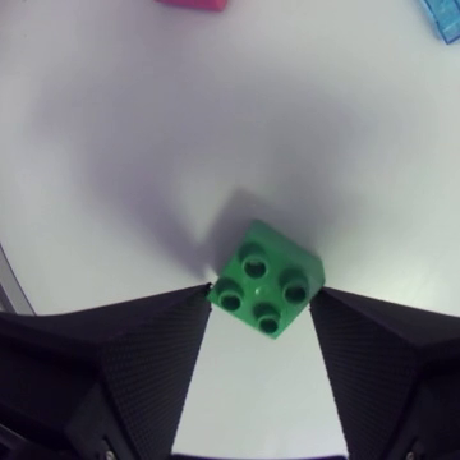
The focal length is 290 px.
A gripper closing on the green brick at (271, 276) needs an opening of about 3.5 cm.
